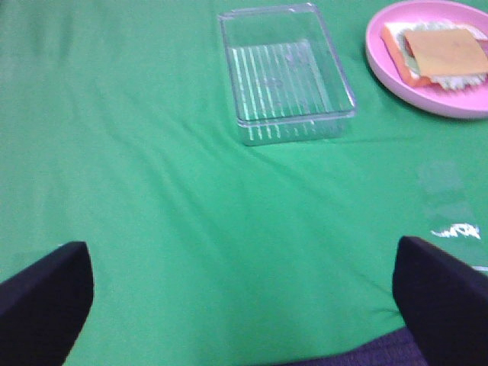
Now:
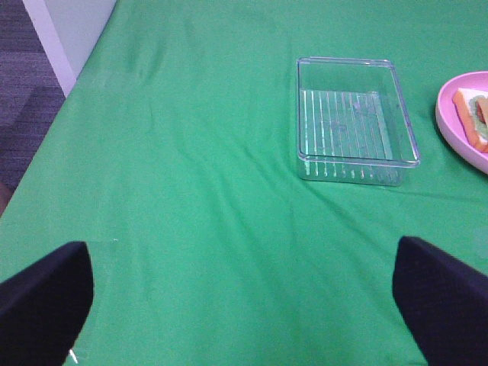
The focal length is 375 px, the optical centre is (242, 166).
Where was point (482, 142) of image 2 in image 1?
[414, 77]
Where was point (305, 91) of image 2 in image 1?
[234, 49]
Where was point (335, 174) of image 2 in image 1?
[278, 136]
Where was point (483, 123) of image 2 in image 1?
[413, 57]
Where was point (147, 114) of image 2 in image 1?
[68, 101]
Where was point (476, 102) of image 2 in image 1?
[403, 36]
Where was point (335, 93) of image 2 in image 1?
[266, 47]
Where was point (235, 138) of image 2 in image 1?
[170, 112]
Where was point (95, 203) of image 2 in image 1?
[29, 212]
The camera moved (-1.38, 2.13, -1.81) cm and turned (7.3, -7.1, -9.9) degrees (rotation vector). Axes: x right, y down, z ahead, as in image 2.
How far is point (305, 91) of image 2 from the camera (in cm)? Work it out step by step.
Match in image 1: (234, 49)
Lens distortion: small
Corrected for the turn = (234, 49) rotated by (-7.3, 7.1, 9.9) degrees = (296, 103)
Shift in y = 103 - 91 = 12 px
Pixels from centre = 103 - 166 = -63 px
Depth = (focal length × move down - pixels from centre × move ahead) / shift = (375 × 2.13 - (-63) × (-1.81)) / 12 = (798.75 - 114.03) / 12 = 684.72 / 12 = 57.1 cm
